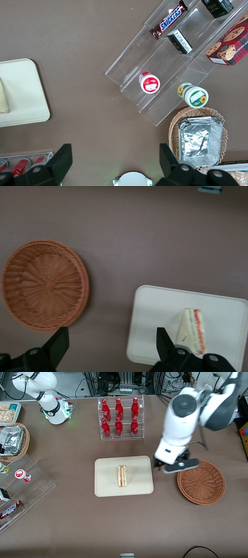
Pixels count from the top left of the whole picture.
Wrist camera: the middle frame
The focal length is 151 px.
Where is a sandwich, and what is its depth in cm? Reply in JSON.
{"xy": [192, 331], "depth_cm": 45.4}
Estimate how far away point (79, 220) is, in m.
0.512
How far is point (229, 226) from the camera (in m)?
0.486
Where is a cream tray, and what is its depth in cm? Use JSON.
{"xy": [155, 313], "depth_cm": 50.6}
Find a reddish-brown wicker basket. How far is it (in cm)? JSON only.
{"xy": [44, 285], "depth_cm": 51.2}
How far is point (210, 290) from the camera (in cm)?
49.5
